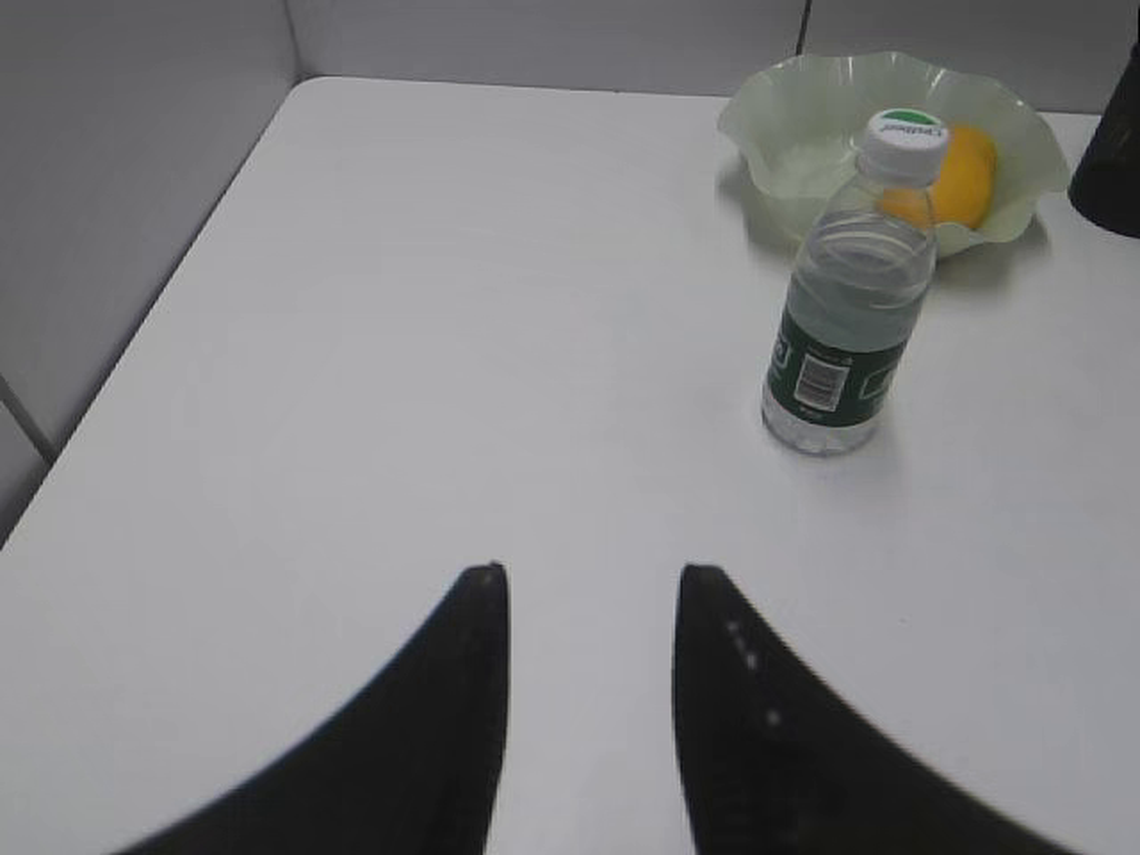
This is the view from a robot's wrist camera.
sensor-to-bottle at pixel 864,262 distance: 37.1 cm
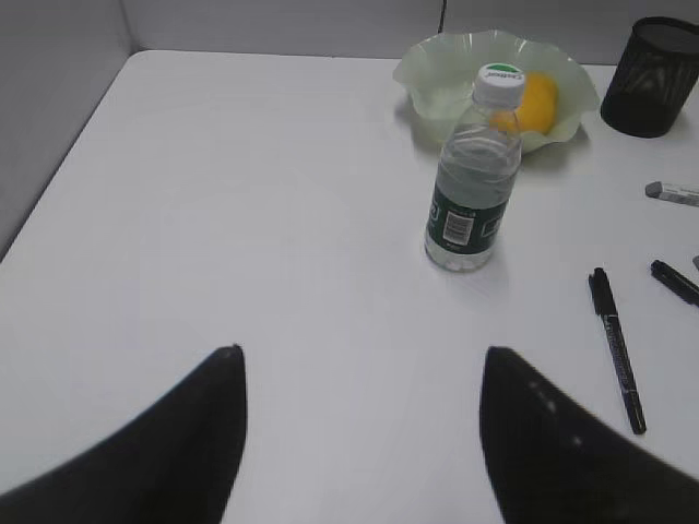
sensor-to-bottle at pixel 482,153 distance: 37.6 cm
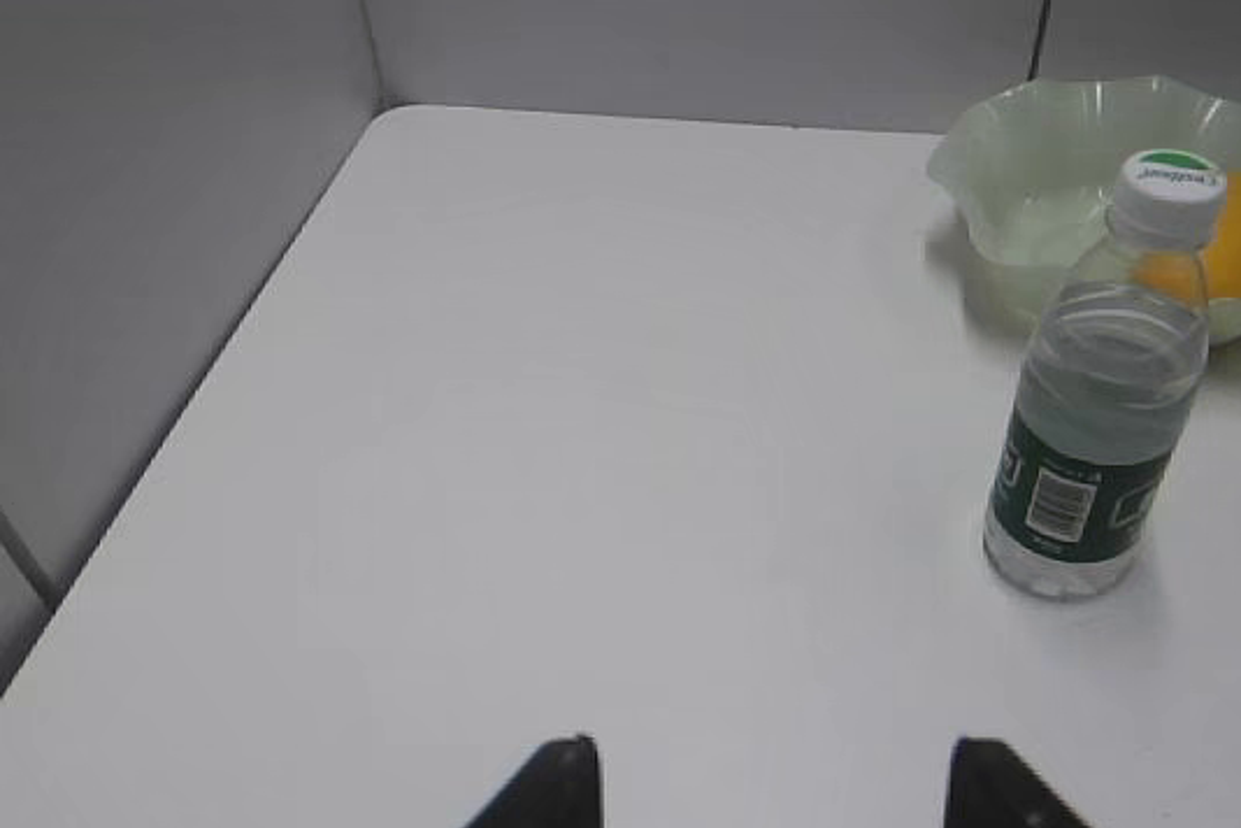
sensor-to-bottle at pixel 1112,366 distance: 37.5 cm
